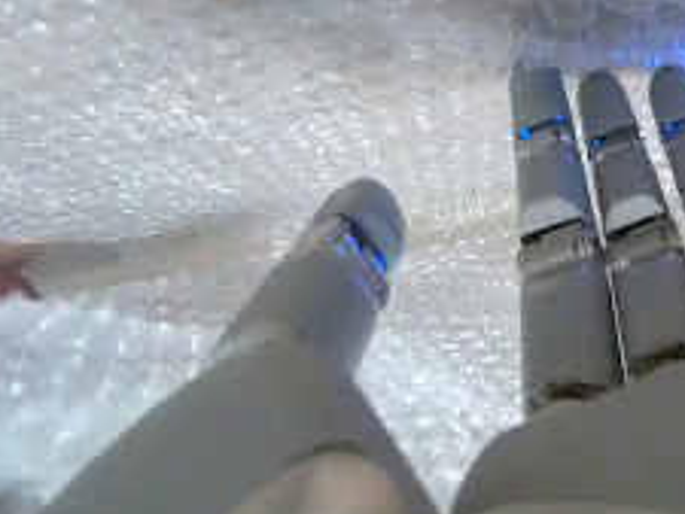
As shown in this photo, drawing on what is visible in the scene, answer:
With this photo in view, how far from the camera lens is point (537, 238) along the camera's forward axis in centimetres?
10.5

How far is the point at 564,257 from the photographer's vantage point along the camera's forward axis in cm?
10.0

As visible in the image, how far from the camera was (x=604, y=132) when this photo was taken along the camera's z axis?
11.8cm

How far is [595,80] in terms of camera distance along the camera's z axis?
0.436 ft

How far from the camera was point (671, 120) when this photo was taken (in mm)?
116
